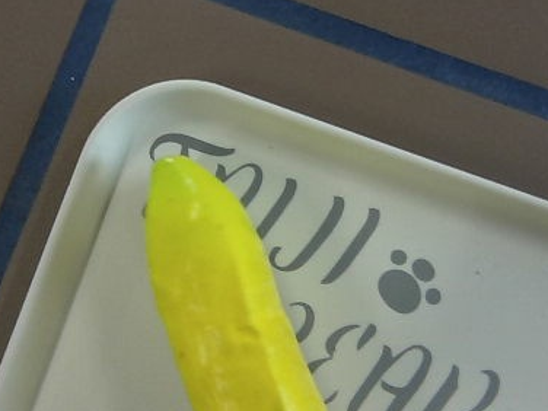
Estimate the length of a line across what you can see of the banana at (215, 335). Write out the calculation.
Physical size ~ 3.4 cm
Edge pixels: (173, 349), (285, 312)
Apparent size = sqrt((285 - 173)**2 + (349 - 312)**2) = 118 px
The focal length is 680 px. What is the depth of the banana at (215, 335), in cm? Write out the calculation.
Distance from the camera = focal length * physical size / apparent size = 680 * 3.4 / 118 = 19.6 cm
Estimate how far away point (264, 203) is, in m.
0.221
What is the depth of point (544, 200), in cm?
21.9
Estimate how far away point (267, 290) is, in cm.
19.8
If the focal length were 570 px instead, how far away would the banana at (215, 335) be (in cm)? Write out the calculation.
Distance from the camera = focal length * physical size / apparent size = 570 * 3.4 / 118 = 16.4 cm
